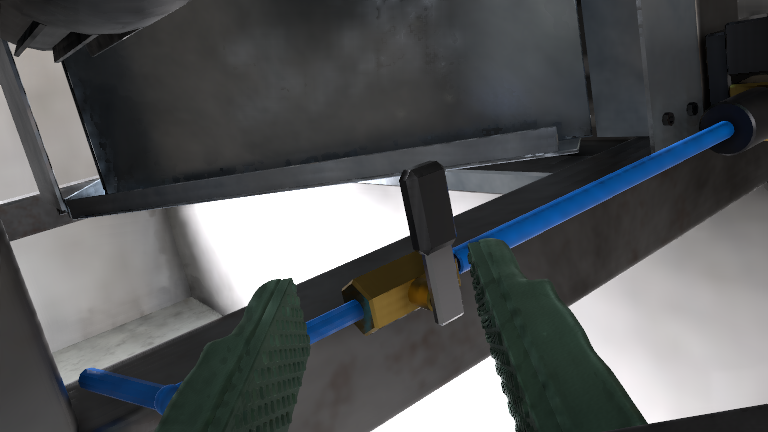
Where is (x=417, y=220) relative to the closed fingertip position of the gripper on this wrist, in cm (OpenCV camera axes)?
(1.3, -2.2, 7.9)

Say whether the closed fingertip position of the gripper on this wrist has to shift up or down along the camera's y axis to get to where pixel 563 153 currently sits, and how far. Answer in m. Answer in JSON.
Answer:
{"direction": "up", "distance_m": 0.084}

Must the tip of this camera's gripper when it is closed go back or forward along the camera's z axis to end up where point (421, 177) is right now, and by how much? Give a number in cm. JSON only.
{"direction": "forward", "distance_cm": 7.5}

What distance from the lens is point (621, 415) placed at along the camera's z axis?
89 mm

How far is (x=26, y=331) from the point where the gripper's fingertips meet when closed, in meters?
0.17

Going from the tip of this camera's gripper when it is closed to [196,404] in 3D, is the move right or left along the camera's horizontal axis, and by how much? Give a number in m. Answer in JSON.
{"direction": "left", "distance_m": 0.037}

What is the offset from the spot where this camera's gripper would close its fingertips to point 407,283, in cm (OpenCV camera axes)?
(1.0, 0.8, 11.0)

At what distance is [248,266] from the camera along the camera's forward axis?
7.155 feet

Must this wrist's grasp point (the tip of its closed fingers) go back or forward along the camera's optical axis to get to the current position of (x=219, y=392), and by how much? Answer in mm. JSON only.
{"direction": "back", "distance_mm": 63}

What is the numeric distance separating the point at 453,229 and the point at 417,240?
0.02 metres

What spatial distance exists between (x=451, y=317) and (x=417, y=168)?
0.233 ft

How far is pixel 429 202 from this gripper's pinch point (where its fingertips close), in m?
0.09

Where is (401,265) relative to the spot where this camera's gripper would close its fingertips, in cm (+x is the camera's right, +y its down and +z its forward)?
(0.8, 0.0, 11.8)

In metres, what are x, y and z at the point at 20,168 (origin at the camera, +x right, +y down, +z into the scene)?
(-1.450, -0.190, 2.456)

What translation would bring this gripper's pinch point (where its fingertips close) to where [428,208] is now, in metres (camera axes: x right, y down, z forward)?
(0.018, -0.027, 0.079)

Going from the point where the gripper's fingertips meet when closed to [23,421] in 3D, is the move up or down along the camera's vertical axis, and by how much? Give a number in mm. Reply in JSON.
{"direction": "down", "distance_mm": 61}

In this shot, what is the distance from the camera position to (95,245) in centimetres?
265.2

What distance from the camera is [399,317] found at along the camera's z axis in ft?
0.96

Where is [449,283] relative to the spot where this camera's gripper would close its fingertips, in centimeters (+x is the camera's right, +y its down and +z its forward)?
(2.9, 0.6, 9.4)

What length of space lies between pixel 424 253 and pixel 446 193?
2.8 cm
